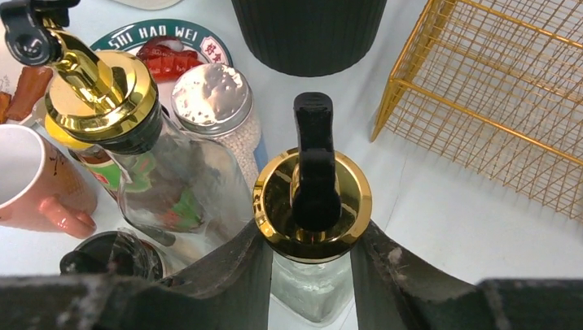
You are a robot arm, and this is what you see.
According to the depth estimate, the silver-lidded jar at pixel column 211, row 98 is 0.26 meters from the camera.
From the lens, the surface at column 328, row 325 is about 0.32 meters away.
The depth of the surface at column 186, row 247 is 0.22 meters.
